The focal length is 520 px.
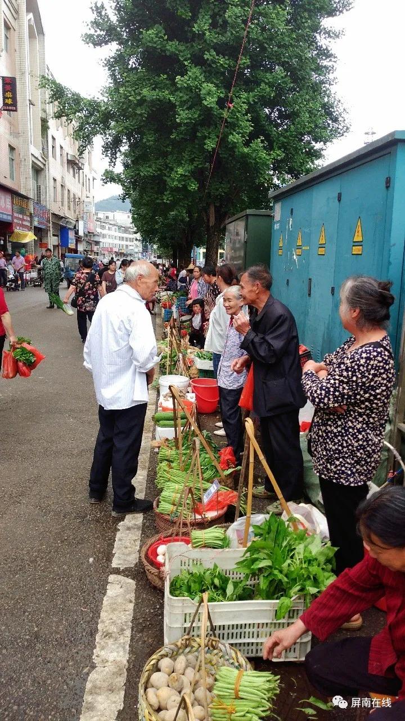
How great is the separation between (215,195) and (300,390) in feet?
37.7

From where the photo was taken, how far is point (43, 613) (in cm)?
298

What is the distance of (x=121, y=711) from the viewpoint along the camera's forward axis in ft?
7.71

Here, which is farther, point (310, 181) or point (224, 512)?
point (310, 181)

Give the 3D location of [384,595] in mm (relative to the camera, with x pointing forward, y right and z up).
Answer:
(2115, 740, -953)

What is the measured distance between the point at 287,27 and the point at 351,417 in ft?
40.4

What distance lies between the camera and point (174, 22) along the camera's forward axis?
42.0 feet

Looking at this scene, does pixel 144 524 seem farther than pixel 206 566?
Yes

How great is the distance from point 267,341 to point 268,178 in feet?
34.4

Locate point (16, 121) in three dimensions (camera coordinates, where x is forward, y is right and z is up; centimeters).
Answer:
(3066, -1099, 1404)

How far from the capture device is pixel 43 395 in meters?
7.57

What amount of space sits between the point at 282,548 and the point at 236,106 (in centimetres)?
1136

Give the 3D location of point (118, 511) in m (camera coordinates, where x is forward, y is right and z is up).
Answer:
(4.16, -0.67, -1.20)

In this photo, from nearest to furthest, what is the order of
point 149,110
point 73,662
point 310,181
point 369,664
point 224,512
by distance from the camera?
1. point 369,664
2. point 73,662
3. point 224,512
4. point 310,181
5. point 149,110

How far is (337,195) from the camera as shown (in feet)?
17.0

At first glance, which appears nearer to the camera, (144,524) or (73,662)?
(73,662)

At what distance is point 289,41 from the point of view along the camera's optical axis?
39.6 ft

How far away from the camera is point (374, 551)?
1.79m

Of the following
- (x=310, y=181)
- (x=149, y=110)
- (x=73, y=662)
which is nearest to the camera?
(x=73, y=662)

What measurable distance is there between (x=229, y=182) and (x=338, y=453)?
12.4m

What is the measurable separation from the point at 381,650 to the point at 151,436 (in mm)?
4255

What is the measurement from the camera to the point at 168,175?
1353cm

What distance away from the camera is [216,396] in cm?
710
